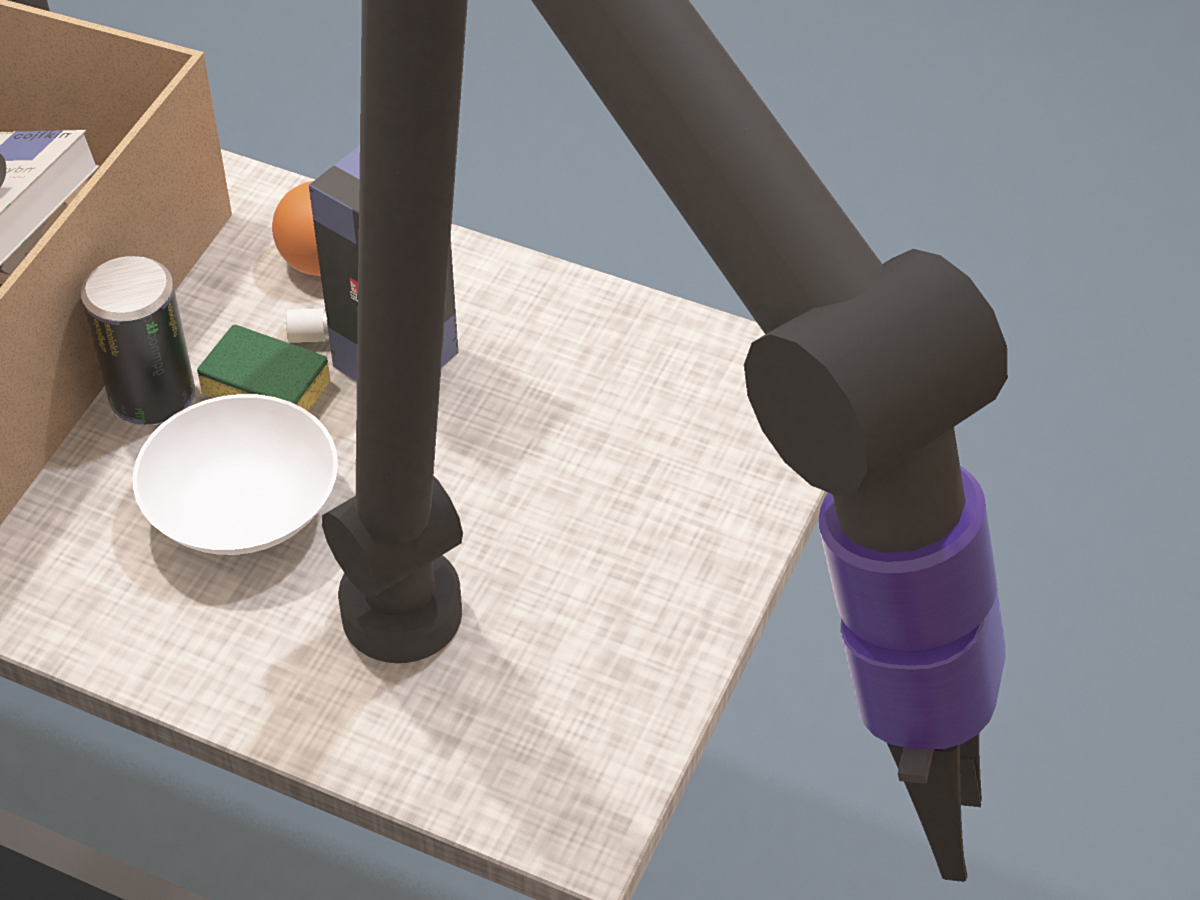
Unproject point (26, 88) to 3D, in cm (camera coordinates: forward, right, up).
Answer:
(167.5, -47.2, 29.8)

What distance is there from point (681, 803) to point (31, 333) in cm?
98.8

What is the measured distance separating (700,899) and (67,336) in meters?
0.95

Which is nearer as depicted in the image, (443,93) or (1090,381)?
(443,93)

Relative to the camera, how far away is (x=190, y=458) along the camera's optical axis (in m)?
1.51

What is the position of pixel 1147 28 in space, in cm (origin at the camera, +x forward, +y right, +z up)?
(304.7, 82.0, 63.1)

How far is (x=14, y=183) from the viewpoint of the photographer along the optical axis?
1530 millimetres

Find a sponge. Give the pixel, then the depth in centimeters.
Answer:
(263,368), 155.1 centimeters

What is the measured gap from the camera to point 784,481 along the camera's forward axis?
1.52 meters

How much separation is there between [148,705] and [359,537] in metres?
0.20

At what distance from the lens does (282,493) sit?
1.50 metres

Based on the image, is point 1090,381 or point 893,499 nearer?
point 893,499

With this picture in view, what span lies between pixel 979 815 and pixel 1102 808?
13.3 centimetres

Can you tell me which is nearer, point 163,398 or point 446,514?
point 446,514

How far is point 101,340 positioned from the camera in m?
1.48

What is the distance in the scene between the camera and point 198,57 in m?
1.57

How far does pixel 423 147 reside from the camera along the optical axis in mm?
1009

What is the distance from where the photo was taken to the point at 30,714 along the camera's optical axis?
2240 mm
